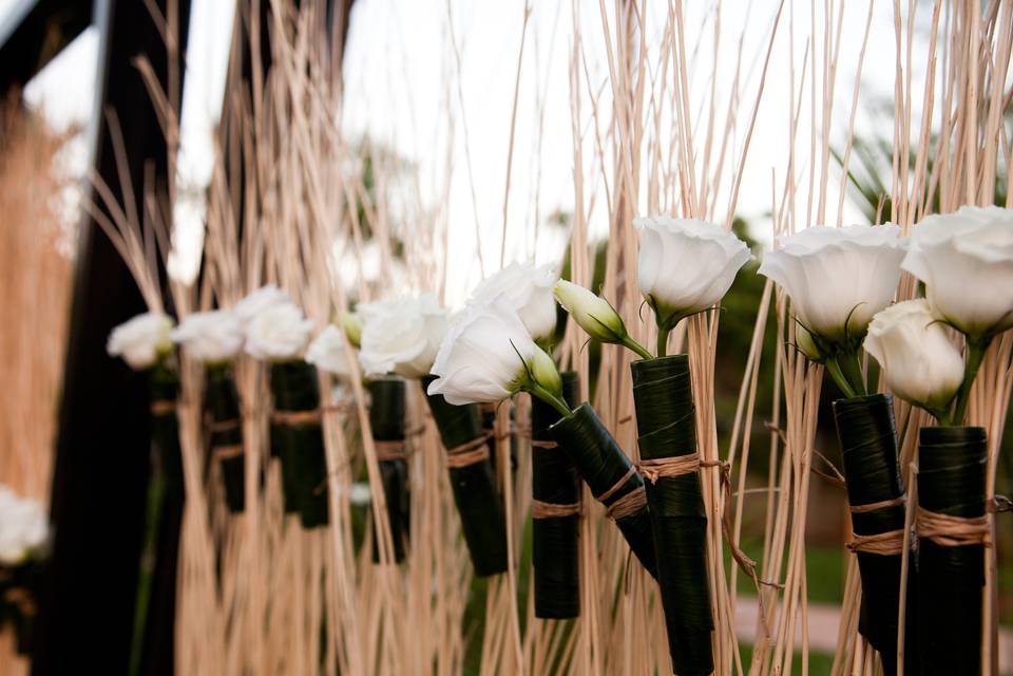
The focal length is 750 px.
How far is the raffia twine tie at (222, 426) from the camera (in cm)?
86.4
